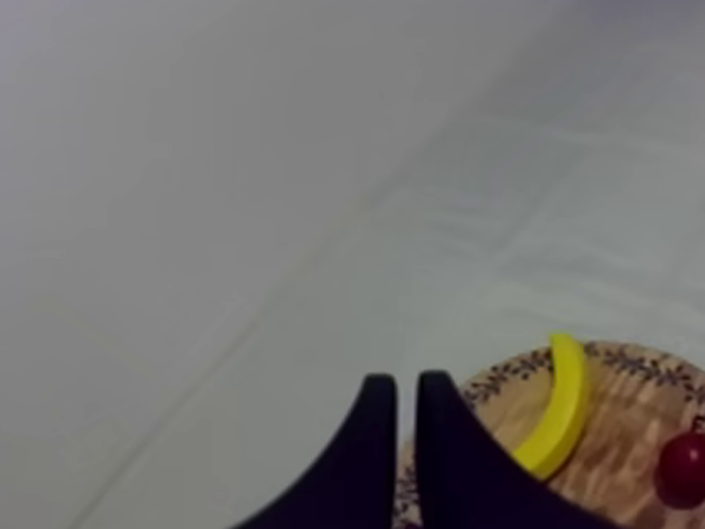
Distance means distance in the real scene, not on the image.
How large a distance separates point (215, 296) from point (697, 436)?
54.6cm

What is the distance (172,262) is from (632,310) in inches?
19.65

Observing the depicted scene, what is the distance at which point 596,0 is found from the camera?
1.158m

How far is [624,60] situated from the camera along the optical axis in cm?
94.0

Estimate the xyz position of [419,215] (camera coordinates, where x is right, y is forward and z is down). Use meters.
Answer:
(0.089, 0.847, -0.065)

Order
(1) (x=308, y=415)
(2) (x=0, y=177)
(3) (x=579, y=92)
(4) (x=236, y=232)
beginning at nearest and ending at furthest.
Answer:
(2) (x=0, y=177), (1) (x=308, y=415), (4) (x=236, y=232), (3) (x=579, y=92)

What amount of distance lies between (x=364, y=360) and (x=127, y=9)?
0.466m

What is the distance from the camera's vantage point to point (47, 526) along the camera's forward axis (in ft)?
2.039

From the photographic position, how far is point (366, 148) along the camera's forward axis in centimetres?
89.2

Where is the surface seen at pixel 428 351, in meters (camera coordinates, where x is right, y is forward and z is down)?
(0.079, 0.667, 0.091)

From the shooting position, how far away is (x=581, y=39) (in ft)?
3.451

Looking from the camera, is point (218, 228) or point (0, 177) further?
point (218, 228)

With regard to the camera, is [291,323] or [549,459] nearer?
[549,459]

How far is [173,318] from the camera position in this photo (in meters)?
0.723

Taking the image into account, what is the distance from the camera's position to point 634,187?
717 mm

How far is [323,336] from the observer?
745mm

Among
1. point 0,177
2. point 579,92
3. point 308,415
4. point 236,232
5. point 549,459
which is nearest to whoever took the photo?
point 549,459

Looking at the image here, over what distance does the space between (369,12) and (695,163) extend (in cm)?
48.5

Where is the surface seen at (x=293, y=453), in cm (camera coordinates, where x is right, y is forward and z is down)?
(-6.1, 63.5, 19.2)

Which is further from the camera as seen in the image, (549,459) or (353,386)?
(353,386)

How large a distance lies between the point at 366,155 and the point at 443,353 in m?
0.348

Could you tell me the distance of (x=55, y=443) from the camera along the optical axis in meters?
0.633

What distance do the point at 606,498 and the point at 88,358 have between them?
0.536 meters
